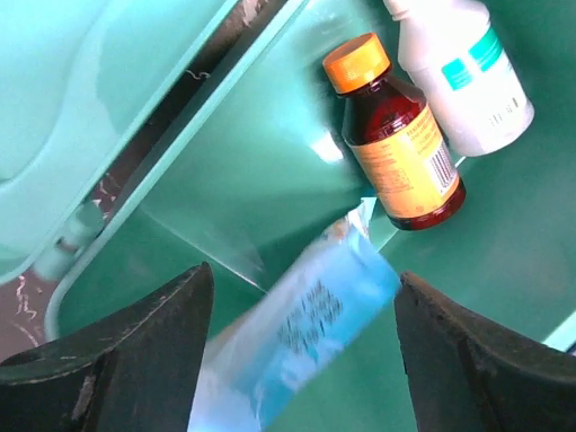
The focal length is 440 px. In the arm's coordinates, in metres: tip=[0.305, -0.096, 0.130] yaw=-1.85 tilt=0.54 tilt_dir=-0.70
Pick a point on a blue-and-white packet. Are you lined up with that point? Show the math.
Blue-and-white packet: at (318, 325)
Going straight down, the gripper lands at: (258, 183)
Error right in the image: about 0.006 m
Error up in the image: about -0.019 m
Image right, in the arm's axes = (cos(yaw), sin(yaw)) = (cos(-1.85), sin(-1.85)) = (-0.276, -0.961)
Image up, in the arm's axes = (-sin(yaw), cos(yaw)) = (0.961, -0.276)
Move = error right * image right + error up * image up = 0.006 * (-0.276, -0.961) + (-0.019) * (0.961, -0.276) = (-0.020, -0.001) m
Goal = tip + move = (0.305, -0.096) + (-0.020, -0.001) = (0.285, -0.097) m
Length of the move = sqrt((-0.020)^2 + (-0.001)^2) = 0.02002 m
Lined up (within 0.02 m)? 0.02002 >= 0.02, so no
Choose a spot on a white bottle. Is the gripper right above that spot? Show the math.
White bottle: at (451, 53)
Going straight down, the gripper lands at: (258, 183)
Error right in the image: about 0.086 m
Error up in the image: about 0.069 m
Image right, in the arm's axes = (cos(yaw), sin(yaw)) = (cos(-1.85), sin(-1.85)) = (-0.276, -0.961)
Image up, in the arm's axes = (-sin(yaw), cos(yaw)) = (0.961, -0.276)
Move = error right * image right + error up * image up = 0.086 * (-0.276, -0.961) + 0.069 * (0.961, -0.276) = (0.043, -0.102) m
Goal = tip + move = (0.305, -0.096) + (0.043, -0.102) = (0.348, -0.198) m
Length of the move = sqrt(0.043^2 + (-0.102)^2) = 0.111 m
Lined up (within 0.02 m)? 0.111 >= 0.02, so no
